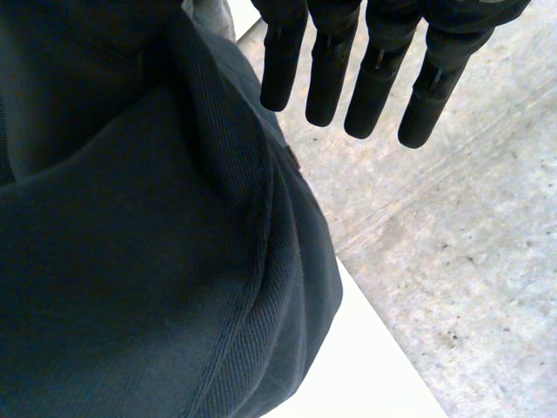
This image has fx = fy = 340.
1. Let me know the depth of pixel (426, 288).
About 0.535 metres
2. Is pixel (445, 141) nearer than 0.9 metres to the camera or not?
Yes
